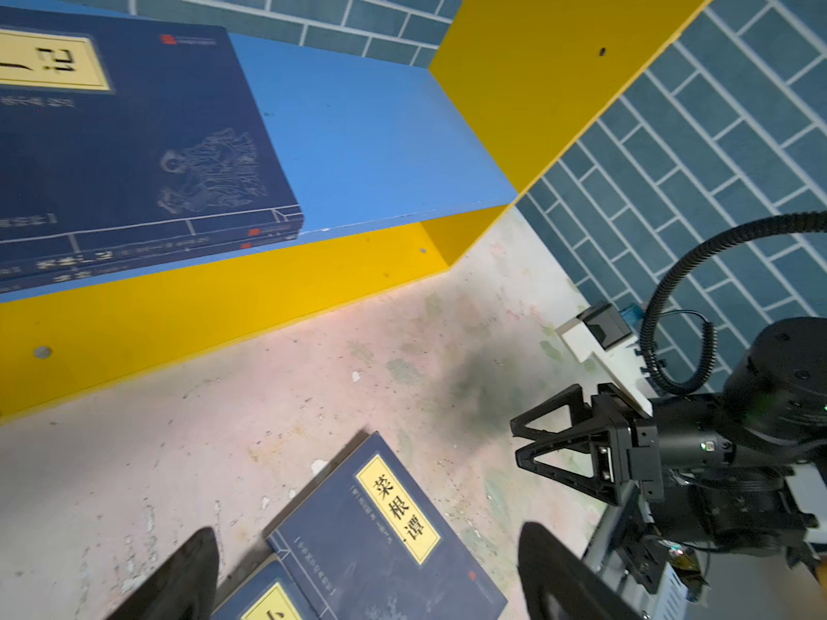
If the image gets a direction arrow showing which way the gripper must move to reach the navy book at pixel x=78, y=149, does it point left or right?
Left.
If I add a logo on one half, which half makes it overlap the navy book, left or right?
Left.
